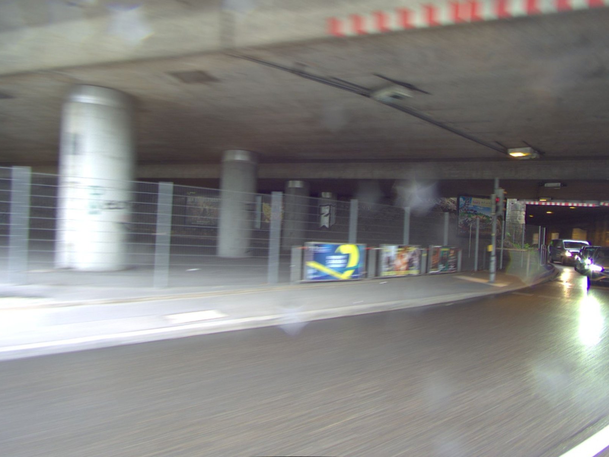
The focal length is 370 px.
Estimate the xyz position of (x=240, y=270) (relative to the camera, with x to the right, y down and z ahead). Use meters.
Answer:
(-1.83, 1.15, 10.64)

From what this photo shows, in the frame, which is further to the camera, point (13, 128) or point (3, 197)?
point (3, 197)

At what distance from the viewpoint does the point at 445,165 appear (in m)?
19.8

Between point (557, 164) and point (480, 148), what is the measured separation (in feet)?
22.7

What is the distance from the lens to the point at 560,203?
3381 cm

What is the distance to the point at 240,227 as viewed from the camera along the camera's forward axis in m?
16.1

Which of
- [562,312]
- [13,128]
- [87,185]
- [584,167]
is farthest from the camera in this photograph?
[584,167]

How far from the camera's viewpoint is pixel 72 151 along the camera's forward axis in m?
8.81

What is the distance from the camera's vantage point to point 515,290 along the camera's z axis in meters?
10.5

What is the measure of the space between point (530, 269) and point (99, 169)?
16.2 metres

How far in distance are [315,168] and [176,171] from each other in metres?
9.66

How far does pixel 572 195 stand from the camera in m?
26.6

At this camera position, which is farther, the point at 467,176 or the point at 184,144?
the point at 467,176

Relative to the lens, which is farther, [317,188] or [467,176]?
[317,188]

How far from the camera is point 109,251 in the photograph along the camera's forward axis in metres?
9.19

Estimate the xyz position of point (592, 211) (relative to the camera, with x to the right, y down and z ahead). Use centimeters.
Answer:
(2987, -171, 3956)

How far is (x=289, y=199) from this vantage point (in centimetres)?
2347

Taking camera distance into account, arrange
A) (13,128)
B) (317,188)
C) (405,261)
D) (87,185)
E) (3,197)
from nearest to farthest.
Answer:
(87,185) < (405,261) < (13,128) < (317,188) < (3,197)

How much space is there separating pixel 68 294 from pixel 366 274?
7305 millimetres

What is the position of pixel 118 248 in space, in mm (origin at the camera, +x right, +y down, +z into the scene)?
(-4715, 479, 9408)

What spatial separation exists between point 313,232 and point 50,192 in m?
26.6

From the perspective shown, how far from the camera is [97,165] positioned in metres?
8.92

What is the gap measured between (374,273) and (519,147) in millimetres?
7028
